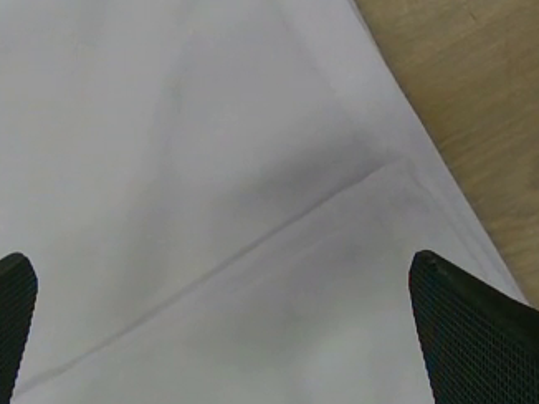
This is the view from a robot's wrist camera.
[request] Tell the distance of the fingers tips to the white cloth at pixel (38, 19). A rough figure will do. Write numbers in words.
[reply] Thirteen centimetres.
